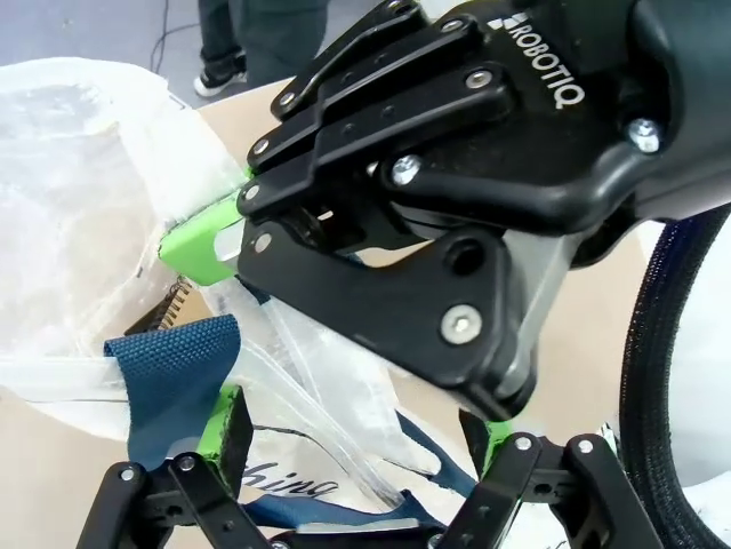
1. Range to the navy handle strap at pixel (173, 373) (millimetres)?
Approx. 104 millimetres
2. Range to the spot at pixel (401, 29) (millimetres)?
Approx. 98 millimetres
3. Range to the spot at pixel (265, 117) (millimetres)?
Approx. 403 millimetres
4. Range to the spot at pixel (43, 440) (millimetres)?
Approx. 299 millimetres
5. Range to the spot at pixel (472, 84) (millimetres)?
Approx. 66 millimetres
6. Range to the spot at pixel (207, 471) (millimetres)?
Approx. 89 millimetres
